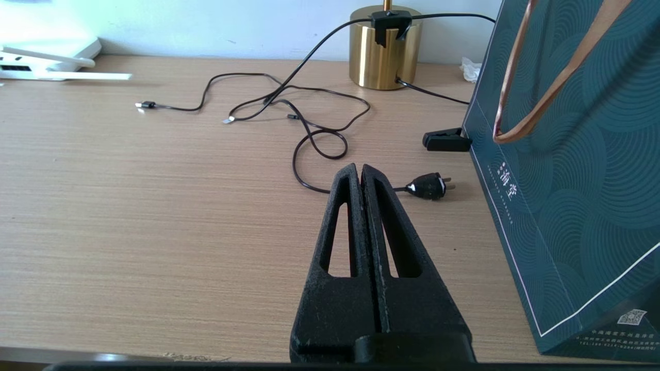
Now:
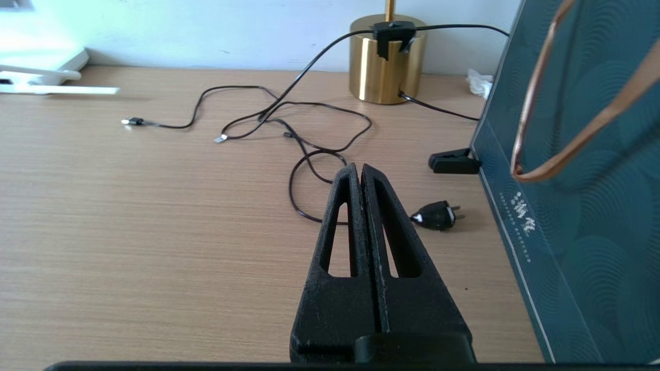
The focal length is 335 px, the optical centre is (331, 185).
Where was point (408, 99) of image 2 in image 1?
[405, 84]
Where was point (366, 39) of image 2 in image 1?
[365, 27]
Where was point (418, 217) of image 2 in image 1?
[412, 187]
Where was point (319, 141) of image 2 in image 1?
[321, 123]
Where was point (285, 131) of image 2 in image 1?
[289, 113]
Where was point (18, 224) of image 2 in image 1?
[44, 194]
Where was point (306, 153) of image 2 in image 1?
[309, 132]
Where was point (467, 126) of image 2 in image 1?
[460, 109]
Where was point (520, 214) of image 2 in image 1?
[504, 182]
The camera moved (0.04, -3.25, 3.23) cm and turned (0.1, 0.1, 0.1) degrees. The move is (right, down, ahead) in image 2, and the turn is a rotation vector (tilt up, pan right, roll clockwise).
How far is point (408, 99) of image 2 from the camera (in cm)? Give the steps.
In image 1: (405, 84)
Lens distortion: small
With the camera's turn undone = (405, 84) rotated by (-0.1, -0.1, -0.1) degrees = (404, 85)
Shift in y = 85 − 99 = -14 px
Pixels from centre = 85 − 185 = -100 px
Depth = (focal length × move down − pixels from centre × move ahead) / shift = (335 × (-3.25) − (-100) × 3.23) / (-14) = (-1088.75 − (-323)) / (-14) = -765.75 / (-14) = 54.7 cm
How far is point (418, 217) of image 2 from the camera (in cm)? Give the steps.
In image 1: (412, 187)
Lens distortion: small
With the camera's turn undone = (412, 187) rotated by (-0.1, -0.1, -0.1) degrees = (411, 187)
Shift in y = 187 − 217 = -30 px
Pixels from centre = 187 − 185 = 2 px
Depth = (focal length × move down − pixels from centre × move ahead) / shift = (335 × (-3.25) − 2 × 3.23) / (-30) = (-1088.75 − 6.46) / (-30) = -1095.21 / (-30) = 36.5 cm
